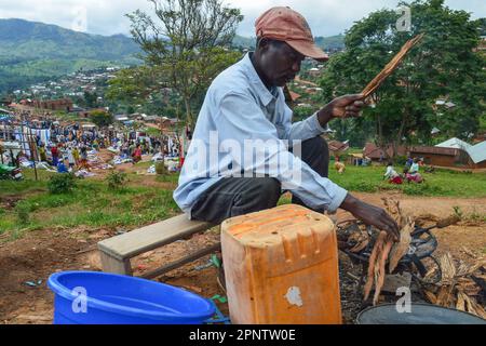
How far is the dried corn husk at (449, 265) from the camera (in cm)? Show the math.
Edge pixels: (447, 252), (450, 282)
Real span ≈ 19.2 cm
Apparent span = sqrt((450 - 447)^2 + (282 - 252)^2) = 30 px
Focal length ≈ 440 px
Depth = focal length * real span / apparent span = 440 * 19.2 / 30 = 281.6 cm
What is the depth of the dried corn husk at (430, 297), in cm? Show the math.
Edge pixels: (423, 290), (436, 302)
Real span ≈ 10.6 cm
Apparent span = sqrt((436 - 423)^2 + (302 - 290)^2) = 18 px
Depth = focal length * real span / apparent span = 440 * 10.6 / 18 = 259.1 cm
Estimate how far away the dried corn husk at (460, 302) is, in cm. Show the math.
Edge pixels: (461, 292), (460, 310)
Real span ≈ 10.5 cm
Apparent span = sqrt((461 - 460)^2 + (310 - 292)^2) = 18 px
Depth = focal length * real span / apparent span = 440 * 10.5 / 18 = 256.7 cm
